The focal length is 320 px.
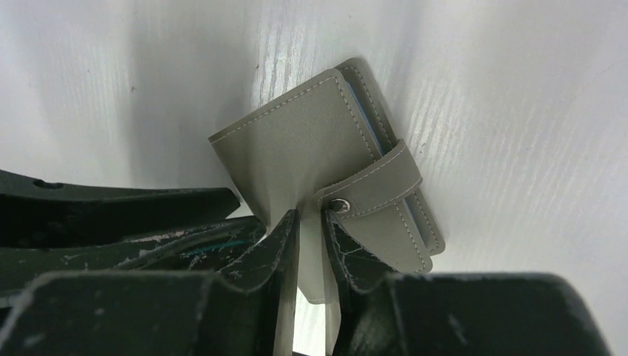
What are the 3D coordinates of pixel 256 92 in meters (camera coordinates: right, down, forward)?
(-0.027, -0.041, 0.153)

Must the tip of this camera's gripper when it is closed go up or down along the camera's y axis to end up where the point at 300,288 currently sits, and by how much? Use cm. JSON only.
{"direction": "down", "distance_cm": 4.4}

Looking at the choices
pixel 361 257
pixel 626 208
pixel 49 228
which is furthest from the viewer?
pixel 626 208

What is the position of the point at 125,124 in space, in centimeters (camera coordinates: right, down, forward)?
(-10.1, -2.9, 17.2)

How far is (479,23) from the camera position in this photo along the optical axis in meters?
0.127

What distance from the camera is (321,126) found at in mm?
141

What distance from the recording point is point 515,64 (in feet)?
0.423

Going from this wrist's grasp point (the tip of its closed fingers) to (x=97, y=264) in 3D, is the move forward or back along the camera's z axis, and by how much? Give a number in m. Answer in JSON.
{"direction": "back", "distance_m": 0.048}

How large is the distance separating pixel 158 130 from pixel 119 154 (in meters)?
0.031

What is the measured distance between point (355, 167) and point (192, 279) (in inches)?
4.55

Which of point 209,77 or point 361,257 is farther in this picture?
point 209,77

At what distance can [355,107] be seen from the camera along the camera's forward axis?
136 millimetres

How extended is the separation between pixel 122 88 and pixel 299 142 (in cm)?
10.0

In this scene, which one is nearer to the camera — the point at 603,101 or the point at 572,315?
the point at 572,315

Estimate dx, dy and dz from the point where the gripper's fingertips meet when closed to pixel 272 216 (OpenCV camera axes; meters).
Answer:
(-0.018, 0.002, 0.011)

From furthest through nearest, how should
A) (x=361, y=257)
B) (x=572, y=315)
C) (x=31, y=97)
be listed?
1. (x=31, y=97)
2. (x=361, y=257)
3. (x=572, y=315)

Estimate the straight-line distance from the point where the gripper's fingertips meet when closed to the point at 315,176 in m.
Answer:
0.018

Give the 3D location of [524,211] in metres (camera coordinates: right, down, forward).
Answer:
(0.099, 0.015, 0.148)

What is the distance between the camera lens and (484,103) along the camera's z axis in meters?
0.136

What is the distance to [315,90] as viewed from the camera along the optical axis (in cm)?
13.7

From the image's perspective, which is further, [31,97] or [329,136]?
[31,97]

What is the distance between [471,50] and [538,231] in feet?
0.296

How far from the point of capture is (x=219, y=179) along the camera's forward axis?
0.172 meters

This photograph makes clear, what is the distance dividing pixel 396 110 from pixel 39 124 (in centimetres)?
19.9

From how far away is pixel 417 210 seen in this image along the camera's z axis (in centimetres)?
15.4

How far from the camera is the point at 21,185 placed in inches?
4.67

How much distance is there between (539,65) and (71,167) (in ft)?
0.807
